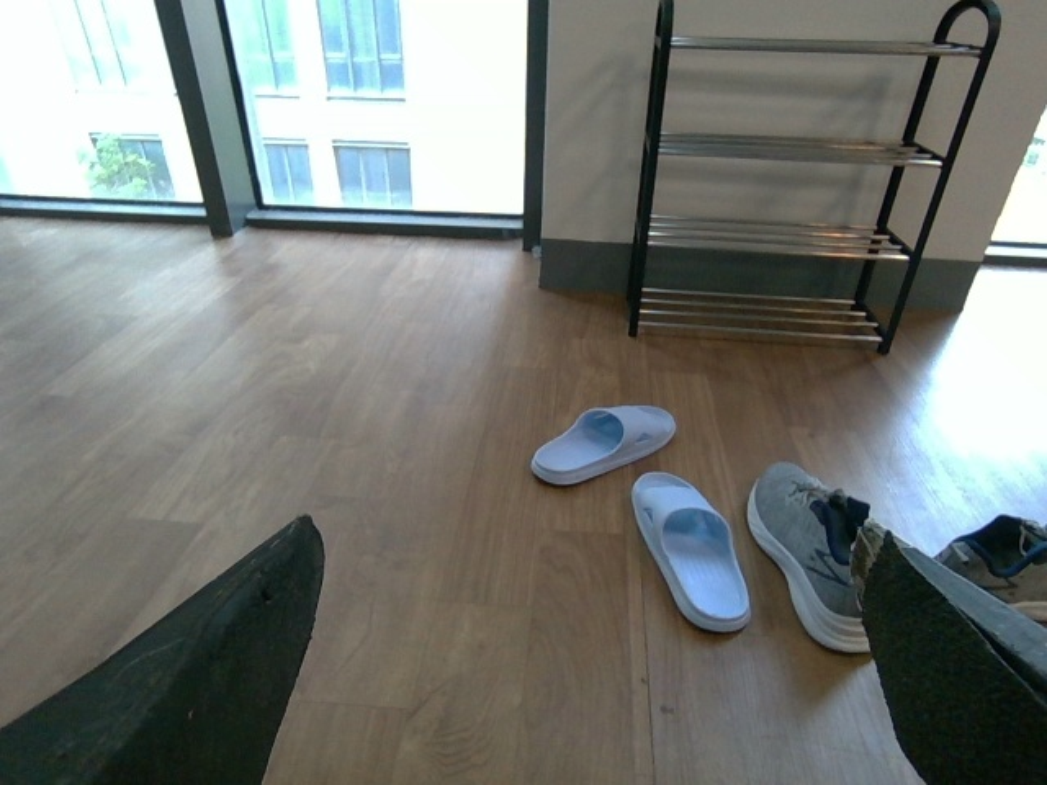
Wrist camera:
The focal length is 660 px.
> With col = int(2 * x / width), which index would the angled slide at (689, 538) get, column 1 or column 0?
column 1
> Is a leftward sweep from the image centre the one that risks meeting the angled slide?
no
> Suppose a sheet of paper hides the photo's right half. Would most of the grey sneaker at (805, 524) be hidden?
yes
